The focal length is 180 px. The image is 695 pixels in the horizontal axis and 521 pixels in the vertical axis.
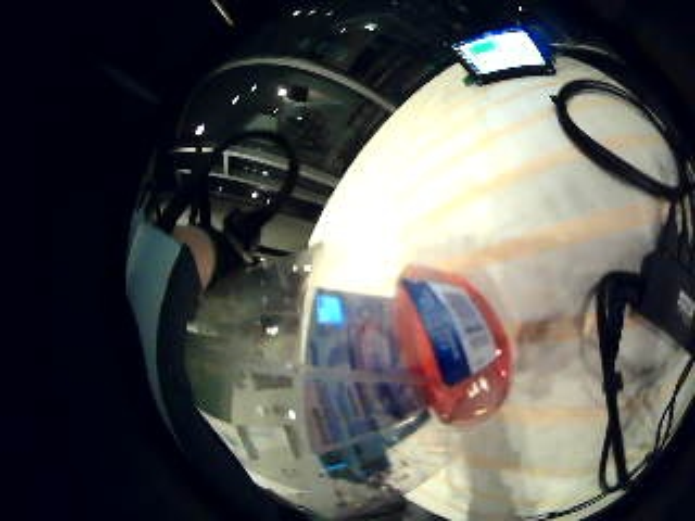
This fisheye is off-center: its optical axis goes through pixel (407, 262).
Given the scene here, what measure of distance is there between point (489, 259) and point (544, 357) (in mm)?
91

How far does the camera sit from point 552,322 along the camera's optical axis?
0.092 metres

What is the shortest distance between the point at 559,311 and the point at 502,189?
0.115 metres

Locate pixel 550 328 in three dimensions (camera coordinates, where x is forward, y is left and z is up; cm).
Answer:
(9.2, -10.0, -4.6)

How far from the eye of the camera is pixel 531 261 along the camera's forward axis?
11.4 centimetres

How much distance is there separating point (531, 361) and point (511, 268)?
0.244ft

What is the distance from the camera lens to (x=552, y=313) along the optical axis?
93 millimetres

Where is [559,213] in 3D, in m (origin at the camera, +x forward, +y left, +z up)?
(0.100, -0.116, 0.037)

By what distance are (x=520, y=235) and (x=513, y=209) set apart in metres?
0.025

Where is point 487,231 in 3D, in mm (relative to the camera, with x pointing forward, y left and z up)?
(148, -72, 28)

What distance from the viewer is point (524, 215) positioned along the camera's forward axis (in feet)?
0.403

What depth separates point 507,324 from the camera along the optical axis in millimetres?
118

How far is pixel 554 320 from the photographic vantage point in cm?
9.1

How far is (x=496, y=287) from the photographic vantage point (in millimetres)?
132

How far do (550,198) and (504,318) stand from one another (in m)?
0.103

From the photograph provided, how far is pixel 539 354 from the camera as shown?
0.302 feet

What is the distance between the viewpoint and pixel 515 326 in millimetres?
112
